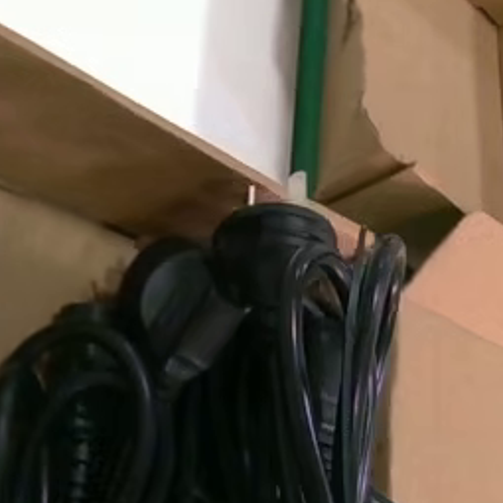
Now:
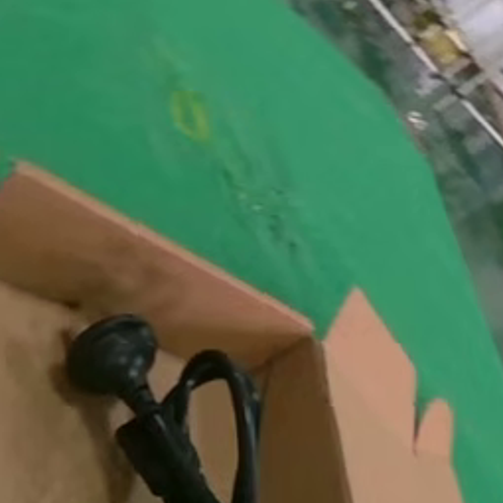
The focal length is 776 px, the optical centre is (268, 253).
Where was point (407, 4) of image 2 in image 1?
out of view
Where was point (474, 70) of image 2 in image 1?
out of view
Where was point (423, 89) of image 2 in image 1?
out of view
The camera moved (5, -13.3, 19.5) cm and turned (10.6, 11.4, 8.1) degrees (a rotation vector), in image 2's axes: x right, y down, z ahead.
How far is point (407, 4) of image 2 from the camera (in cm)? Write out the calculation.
In image 1: out of view, so can't triangulate
Estimated depth ≈ 462.9 cm
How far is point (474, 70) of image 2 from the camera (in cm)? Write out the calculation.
In image 1: out of view, so can't triangulate
Estimated depth ≈ 488.5 cm
